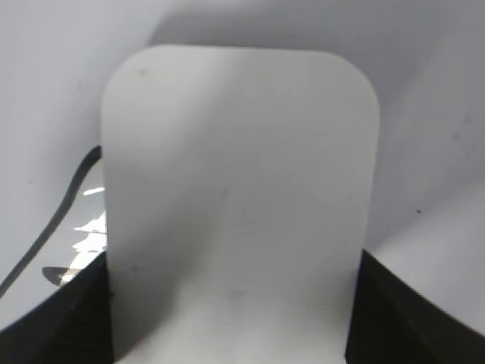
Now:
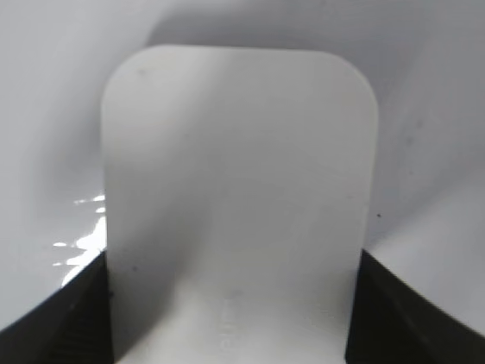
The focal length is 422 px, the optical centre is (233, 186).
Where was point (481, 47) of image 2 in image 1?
out of view
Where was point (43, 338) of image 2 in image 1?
on the gripper
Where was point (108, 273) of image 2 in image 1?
on the gripper
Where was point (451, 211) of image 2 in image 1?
out of view
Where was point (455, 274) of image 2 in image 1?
out of view
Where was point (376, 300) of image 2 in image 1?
on the gripper
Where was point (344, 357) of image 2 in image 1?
on the gripper
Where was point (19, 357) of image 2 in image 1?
on the gripper
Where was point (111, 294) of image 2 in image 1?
on the gripper
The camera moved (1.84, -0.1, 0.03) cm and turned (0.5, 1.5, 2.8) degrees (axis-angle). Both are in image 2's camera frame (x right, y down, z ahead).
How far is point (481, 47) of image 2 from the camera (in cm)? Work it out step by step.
In image 1: out of view, so can't triangulate
Estimated depth: about 12.0 cm
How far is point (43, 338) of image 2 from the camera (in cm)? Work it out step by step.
In image 1: it moves with the camera, so can't triangulate
Estimated depth: about 7.5 cm
